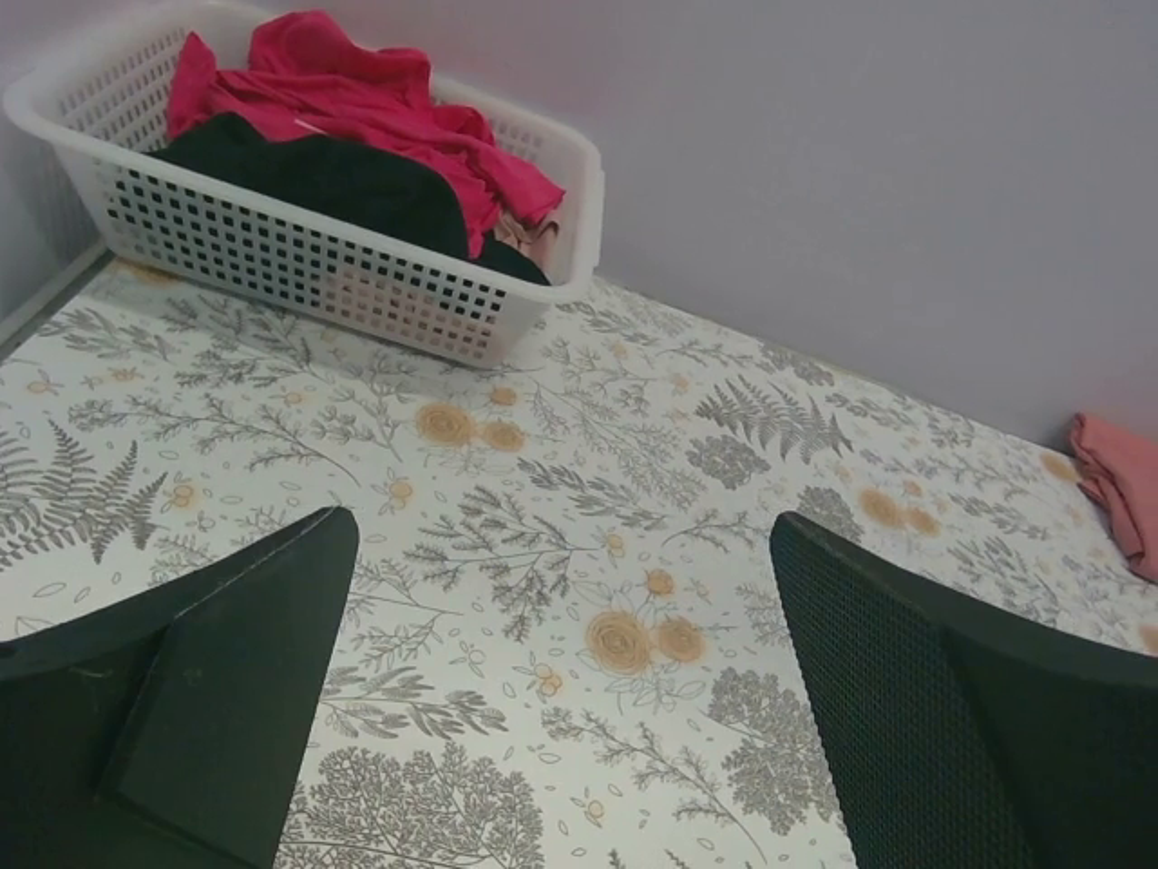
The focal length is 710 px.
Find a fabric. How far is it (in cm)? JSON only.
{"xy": [308, 82], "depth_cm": 54.2}
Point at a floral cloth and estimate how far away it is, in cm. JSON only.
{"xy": [565, 687], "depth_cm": 37.7}
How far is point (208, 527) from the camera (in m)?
0.369
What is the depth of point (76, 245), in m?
0.488
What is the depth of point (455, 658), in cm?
36.7
